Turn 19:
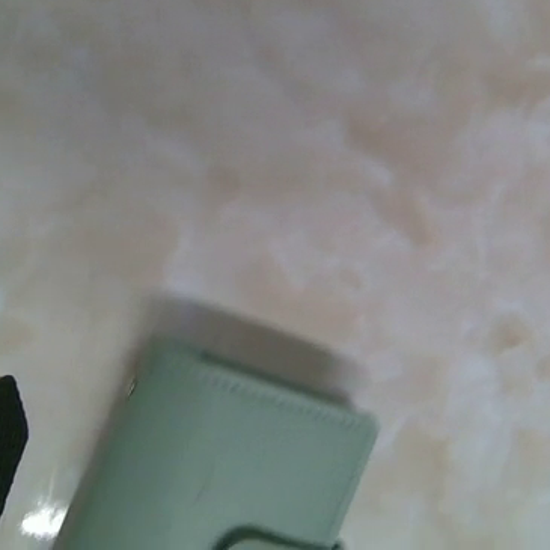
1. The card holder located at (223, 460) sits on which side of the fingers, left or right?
Left
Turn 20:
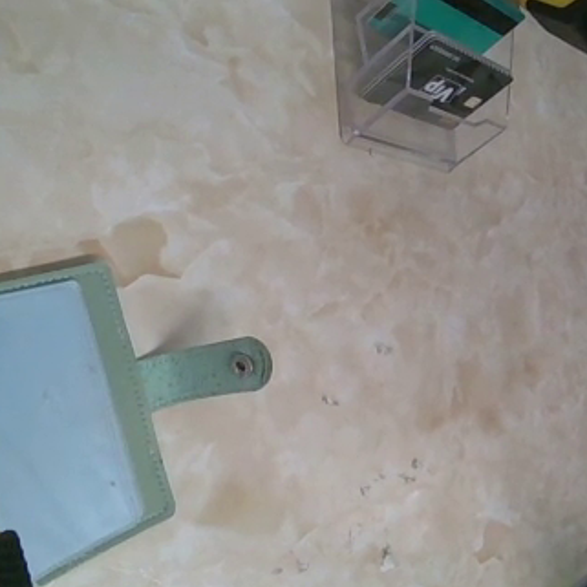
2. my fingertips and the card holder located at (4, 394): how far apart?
Approximately 19.0 cm
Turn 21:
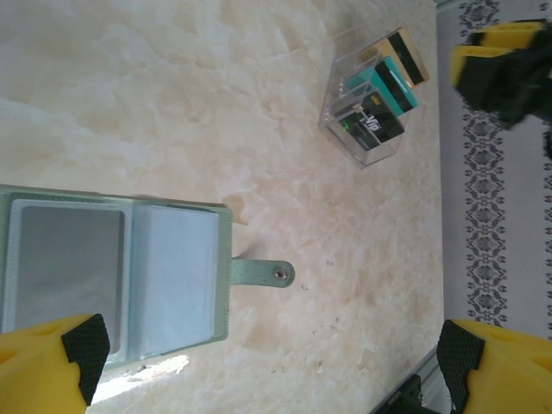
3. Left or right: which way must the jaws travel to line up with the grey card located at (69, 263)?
Left
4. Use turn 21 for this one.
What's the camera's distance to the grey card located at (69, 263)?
Approximately 18.5 cm
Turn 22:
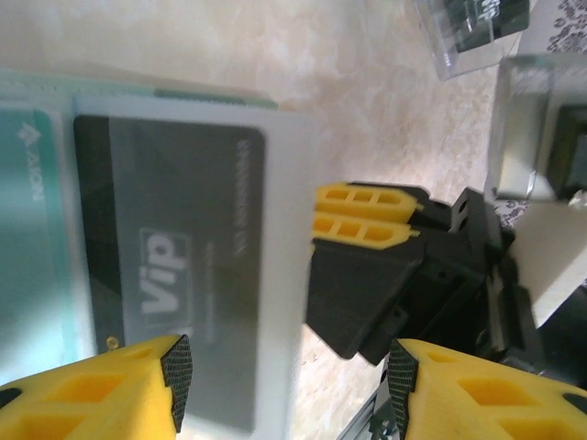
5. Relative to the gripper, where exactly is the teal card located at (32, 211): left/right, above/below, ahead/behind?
6.4 cm to the left, 3.5 cm up, 1.2 cm forward
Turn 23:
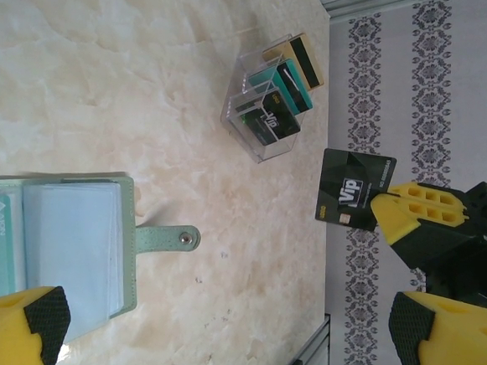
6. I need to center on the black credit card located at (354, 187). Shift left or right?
Right
